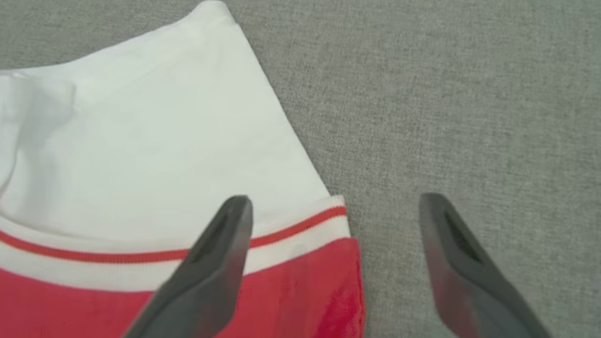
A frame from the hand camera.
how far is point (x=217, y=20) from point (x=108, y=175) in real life Around 0.082 m
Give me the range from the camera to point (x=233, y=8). Around 0.196 m
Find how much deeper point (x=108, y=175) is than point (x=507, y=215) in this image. Around 0.026 m
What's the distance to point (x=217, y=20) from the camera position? Around 0.190 m
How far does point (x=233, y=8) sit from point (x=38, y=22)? Around 0.094 m
